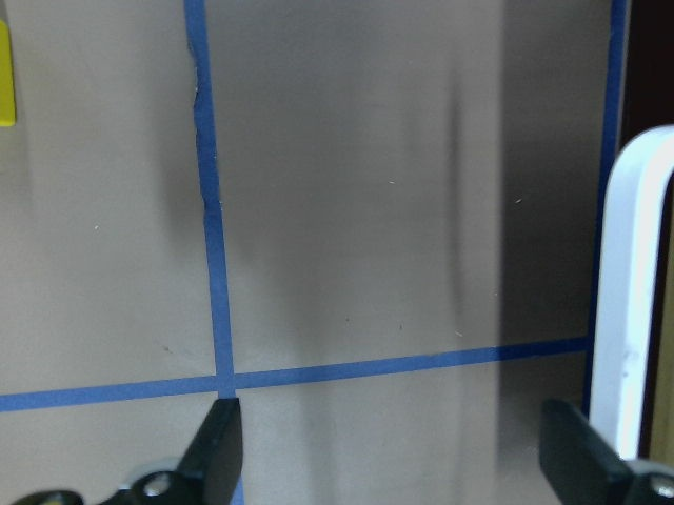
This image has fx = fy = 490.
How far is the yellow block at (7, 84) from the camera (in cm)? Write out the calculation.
Real size ≈ 4.7 cm
Endpoints: (7, 27), (7, 125)
Size in pixels = 125 − 27 = 98 px
Distance = focal length × real size / size in pixels = 490 × 4.7 / 98 = 23.5 cm
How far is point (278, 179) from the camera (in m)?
0.28
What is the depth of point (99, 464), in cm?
29.2
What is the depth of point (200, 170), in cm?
26.7
